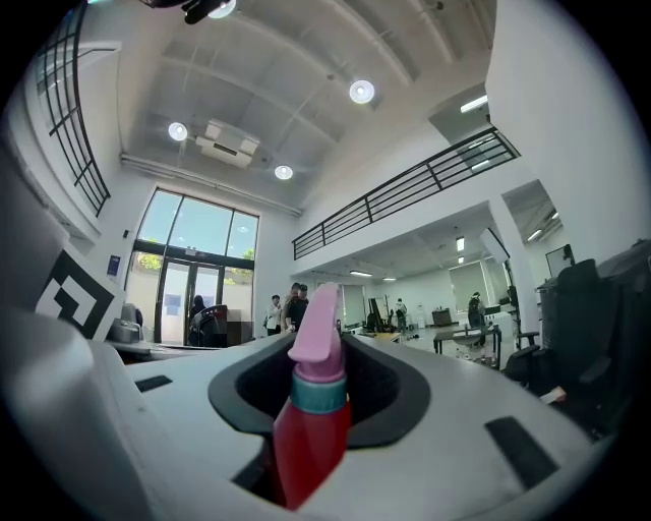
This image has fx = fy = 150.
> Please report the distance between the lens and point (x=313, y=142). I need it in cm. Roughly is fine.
351 centimetres
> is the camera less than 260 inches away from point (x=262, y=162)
yes
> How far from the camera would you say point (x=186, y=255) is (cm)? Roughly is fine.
279 centimetres
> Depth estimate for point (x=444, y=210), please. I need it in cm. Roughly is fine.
169 centimetres
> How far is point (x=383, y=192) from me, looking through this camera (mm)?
2547 millimetres
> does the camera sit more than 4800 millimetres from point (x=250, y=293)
no
